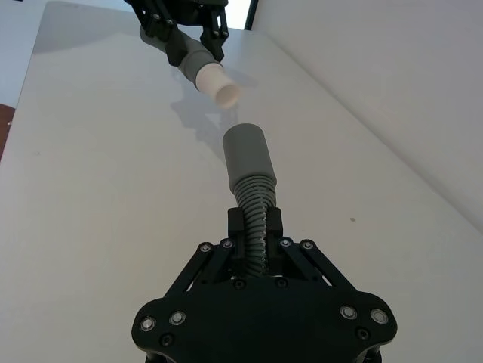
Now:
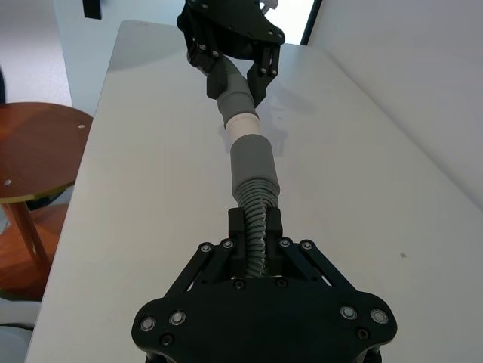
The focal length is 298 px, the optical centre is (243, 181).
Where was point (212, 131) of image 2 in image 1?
[156, 116]
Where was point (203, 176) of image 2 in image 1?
[149, 162]
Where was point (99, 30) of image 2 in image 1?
[20, 12]
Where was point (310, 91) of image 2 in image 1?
[256, 74]
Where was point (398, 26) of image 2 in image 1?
[336, 9]
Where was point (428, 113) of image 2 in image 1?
[368, 91]
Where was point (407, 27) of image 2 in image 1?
[345, 9]
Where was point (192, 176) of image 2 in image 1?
[137, 162]
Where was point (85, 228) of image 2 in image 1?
[13, 227]
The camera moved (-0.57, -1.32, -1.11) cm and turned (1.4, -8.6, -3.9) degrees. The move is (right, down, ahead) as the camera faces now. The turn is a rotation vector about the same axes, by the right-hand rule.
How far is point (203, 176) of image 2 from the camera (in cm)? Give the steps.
In image 1: (149, 162)
Lens distortion: small
Without the rotation = (149, 162) rotated by (-1.4, 8.6, 3.9) degrees = (198, 165)
Disparity in y = 165 - 176 = -11 px
Pixels from centre = 165 - 181 = -16 px
Depth = (focal length * move down - pixels from centre * move ahead) / disparity = (298 * (-1.32) - (-16) * (-1.11)) / (-11) = (-393.36 - 17.76) / (-11) = -411.12 / (-11) = 37.4 cm
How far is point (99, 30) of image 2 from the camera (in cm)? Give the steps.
In image 1: (20, 12)
Lens distortion: small
Without the rotation = (20, 12) rotated by (-1.4, 8.6, 3.9) degrees = (96, 24)
Disparity in y = 24 - 30 = -6 px, too small to triangulate
Depth by eye ≈ 105.7 cm
